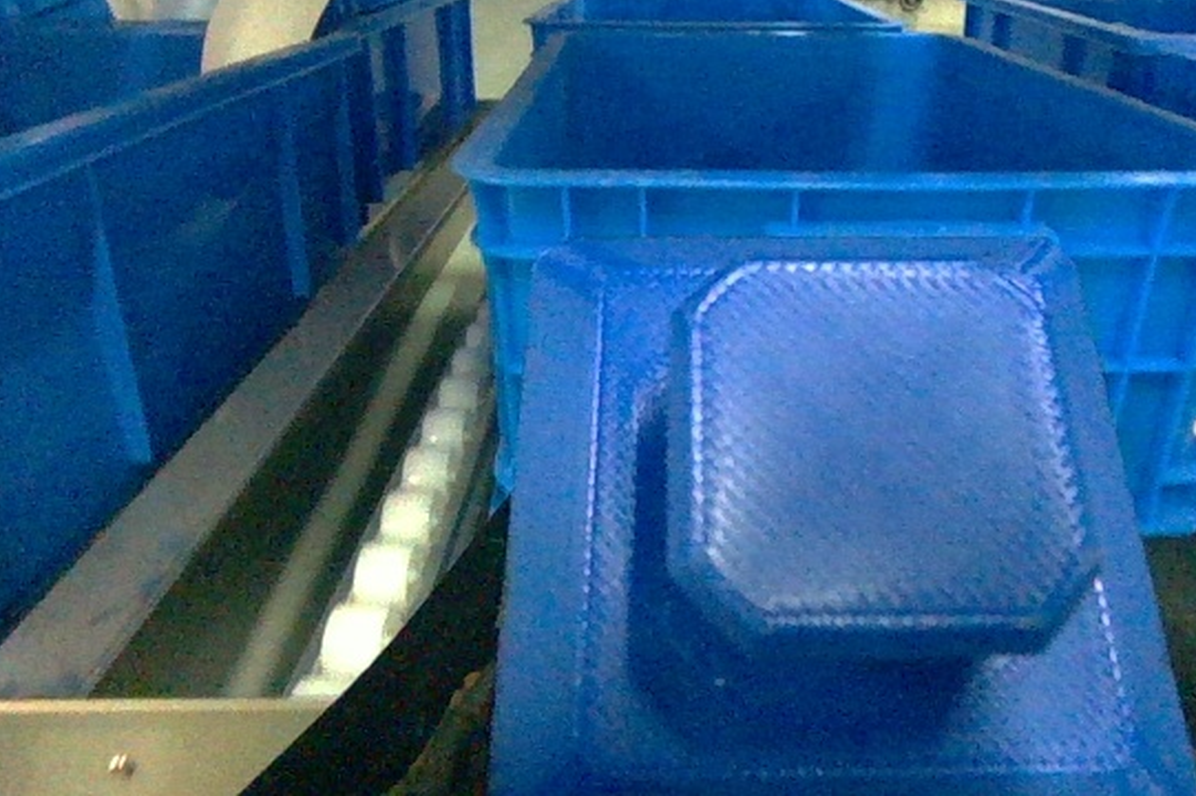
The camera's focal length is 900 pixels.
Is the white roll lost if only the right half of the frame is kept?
yes

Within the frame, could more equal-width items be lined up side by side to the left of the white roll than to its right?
no

